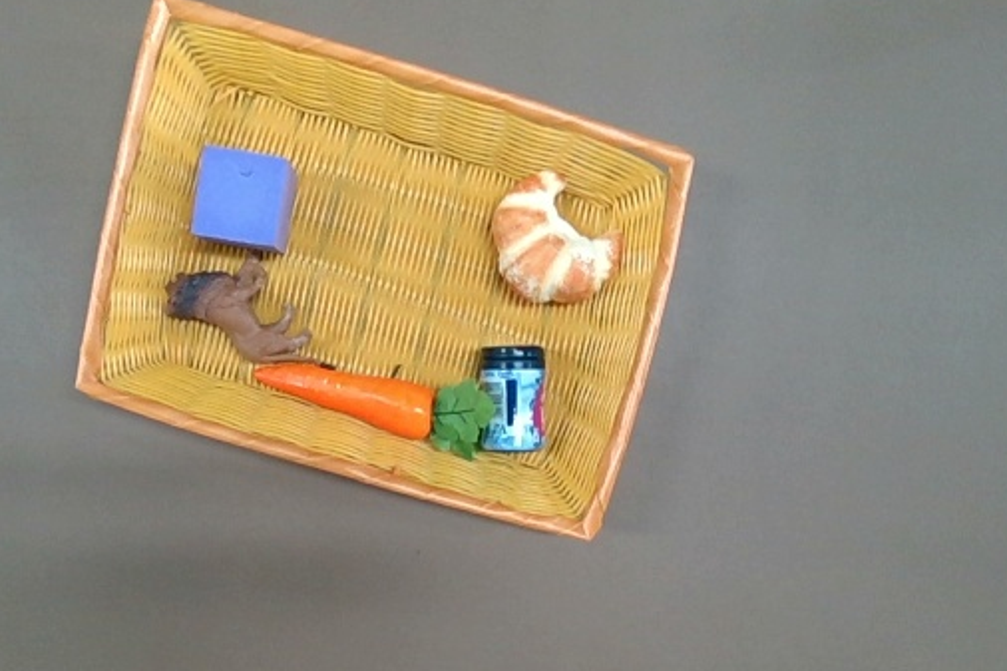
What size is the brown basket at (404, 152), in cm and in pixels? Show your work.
Actual span ≈ 39.4 cm
Edges: (112, 193), (651, 350)
Span in the image = √((651 - 112)² + (350 - 193)²) = 561 px
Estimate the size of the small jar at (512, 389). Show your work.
Actual span ≈ 7.7 cm
Edges: (512, 347), (512, 450)
Span in the image = 450 - 347 = 103 px
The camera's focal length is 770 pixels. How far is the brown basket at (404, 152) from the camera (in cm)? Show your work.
Depth = focal length · actual span / span in the image = 770 · 39.4 / 561 = 54.1 cm
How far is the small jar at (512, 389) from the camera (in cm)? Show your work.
Depth = focal length · actual span / span in the image = 770 · 7.7 / 103 = 57.6 cm
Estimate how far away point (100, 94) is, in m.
0.60
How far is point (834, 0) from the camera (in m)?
0.60
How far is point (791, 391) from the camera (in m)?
0.62
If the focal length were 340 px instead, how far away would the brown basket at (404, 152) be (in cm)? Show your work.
Depth = focal length · actual span / span in the image = 340 · 39.4 / 561 = 23.9 cm
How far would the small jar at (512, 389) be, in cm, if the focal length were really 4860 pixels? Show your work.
Depth = focal length · actual span / span in the image = 4860 · 7.7 / 103 = 363.3 cm
